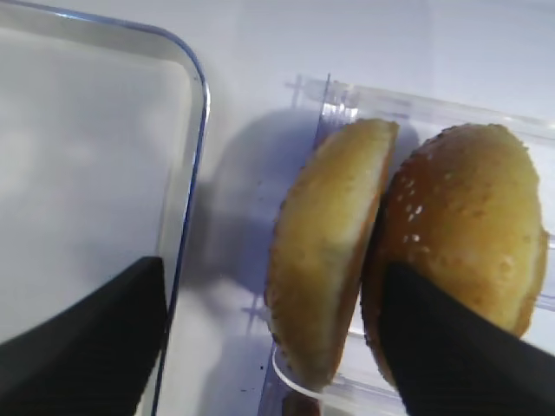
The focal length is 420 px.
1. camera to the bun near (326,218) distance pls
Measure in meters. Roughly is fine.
0.12 meters
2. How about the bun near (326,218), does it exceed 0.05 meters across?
no
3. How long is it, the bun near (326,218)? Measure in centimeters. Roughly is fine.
8 centimeters
